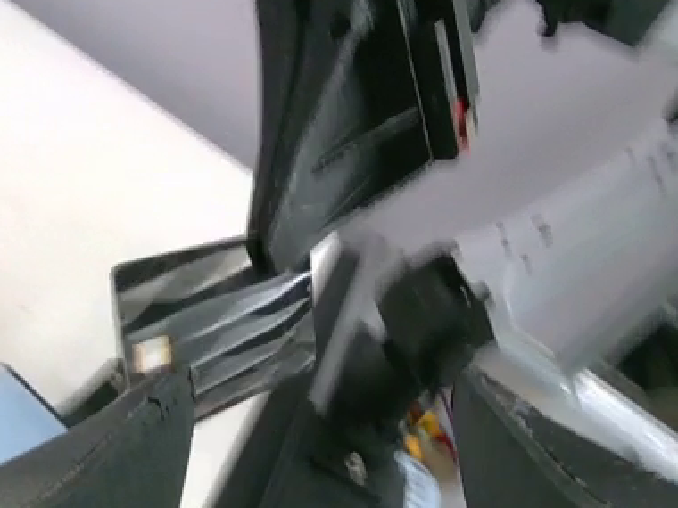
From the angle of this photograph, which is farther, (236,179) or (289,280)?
(236,179)

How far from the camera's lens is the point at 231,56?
31.38 inches

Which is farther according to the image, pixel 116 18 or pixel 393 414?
pixel 116 18

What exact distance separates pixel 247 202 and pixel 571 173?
355 mm

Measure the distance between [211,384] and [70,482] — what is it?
0.12 meters

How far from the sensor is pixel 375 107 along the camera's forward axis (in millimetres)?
251

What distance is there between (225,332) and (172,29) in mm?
664

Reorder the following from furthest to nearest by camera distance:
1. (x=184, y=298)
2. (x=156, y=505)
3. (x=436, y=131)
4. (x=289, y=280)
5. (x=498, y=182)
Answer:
(x=498, y=182) → (x=436, y=131) → (x=289, y=280) → (x=184, y=298) → (x=156, y=505)

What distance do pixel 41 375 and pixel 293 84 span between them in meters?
0.28

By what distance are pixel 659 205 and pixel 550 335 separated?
0.35 m

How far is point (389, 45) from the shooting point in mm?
245

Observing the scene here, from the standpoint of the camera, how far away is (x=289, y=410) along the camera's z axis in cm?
54.0

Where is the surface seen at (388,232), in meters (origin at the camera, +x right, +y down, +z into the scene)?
(0.058, -0.025, 0.846)

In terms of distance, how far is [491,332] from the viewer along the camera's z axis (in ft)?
1.67

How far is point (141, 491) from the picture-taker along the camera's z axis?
10.4 centimetres

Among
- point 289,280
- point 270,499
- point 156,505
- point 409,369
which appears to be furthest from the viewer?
point 409,369

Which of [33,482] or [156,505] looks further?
[156,505]

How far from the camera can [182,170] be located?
71.0 centimetres

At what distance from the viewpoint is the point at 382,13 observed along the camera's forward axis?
0.24 m

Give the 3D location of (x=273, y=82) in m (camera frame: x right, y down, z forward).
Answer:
(-0.022, -0.058, 0.244)

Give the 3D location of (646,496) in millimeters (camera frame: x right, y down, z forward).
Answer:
(35, 27, 77)

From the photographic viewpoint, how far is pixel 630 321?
0.79 meters

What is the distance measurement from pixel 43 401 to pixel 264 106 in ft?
0.86
